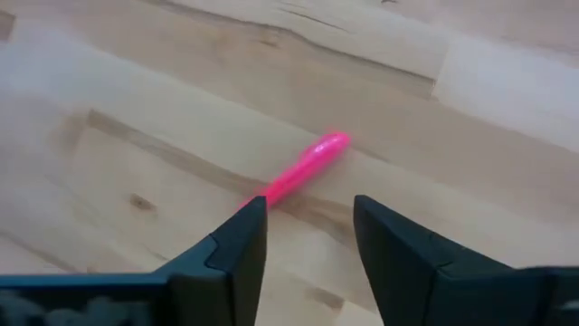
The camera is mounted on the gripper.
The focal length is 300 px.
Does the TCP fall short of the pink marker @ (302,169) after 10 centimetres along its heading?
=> No
